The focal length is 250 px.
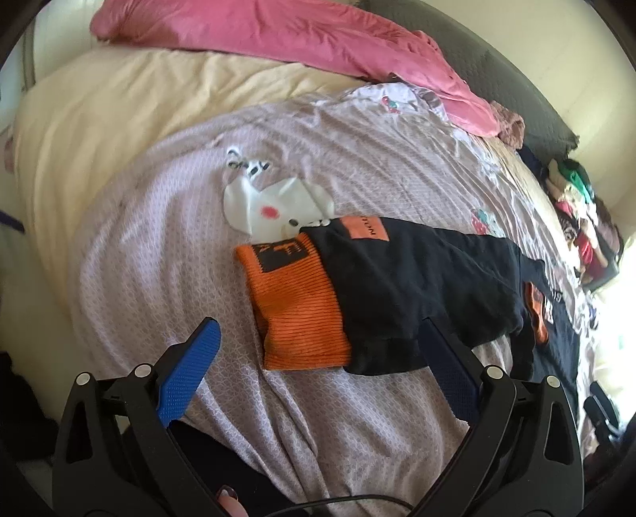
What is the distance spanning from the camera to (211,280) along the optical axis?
0.456 ft

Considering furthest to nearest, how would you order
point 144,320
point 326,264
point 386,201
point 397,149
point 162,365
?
point 397,149, point 386,201, point 326,264, point 144,320, point 162,365

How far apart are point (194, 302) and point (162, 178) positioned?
0.103m

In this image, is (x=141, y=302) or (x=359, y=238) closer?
(x=141, y=302)

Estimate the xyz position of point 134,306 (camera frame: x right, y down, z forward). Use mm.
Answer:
(-107, 30, 111)

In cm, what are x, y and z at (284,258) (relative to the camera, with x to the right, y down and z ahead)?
(-2.0, 0.3, 15.2)

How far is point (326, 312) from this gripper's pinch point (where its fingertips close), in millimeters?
9

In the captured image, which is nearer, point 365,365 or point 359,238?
point 365,365

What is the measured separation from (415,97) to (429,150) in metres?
0.327

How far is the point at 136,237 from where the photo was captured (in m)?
0.129

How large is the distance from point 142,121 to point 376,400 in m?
0.348

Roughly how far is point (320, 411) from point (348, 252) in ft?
0.340

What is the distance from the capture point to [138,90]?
8.77 inches

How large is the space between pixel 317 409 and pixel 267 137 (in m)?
0.247

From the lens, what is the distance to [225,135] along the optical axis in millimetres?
215

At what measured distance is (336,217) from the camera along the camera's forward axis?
7.93 inches

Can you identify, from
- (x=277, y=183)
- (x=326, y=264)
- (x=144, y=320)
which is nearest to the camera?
(x=144, y=320)

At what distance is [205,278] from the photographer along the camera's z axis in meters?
0.138

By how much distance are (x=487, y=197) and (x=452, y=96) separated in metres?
0.553

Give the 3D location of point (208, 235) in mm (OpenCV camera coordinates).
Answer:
(-73, -12, 153)

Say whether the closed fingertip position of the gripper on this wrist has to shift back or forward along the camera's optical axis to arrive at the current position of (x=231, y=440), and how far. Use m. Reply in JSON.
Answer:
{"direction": "back", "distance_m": 0.033}

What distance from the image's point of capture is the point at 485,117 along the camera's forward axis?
731 mm

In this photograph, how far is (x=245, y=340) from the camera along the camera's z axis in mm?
129

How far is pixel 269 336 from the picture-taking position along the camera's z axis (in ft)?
0.395

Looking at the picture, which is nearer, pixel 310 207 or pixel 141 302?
pixel 141 302

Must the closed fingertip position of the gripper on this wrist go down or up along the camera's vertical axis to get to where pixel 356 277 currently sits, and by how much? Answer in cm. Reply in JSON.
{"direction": "up", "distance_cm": 2.0}

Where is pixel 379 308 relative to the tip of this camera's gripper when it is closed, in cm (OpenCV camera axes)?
(3.8, -0.2, 1.4)
